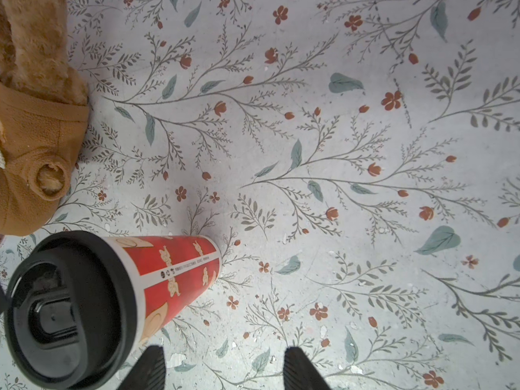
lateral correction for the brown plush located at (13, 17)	left
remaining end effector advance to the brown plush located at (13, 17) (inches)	10.3
